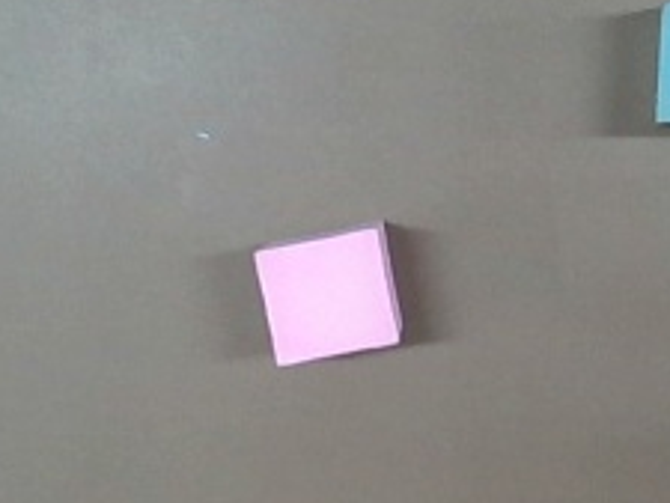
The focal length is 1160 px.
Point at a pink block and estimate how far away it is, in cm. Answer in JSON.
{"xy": [332, 296], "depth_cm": 58.1}
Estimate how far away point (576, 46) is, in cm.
61.9
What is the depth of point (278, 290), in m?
0.581
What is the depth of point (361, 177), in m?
0.631
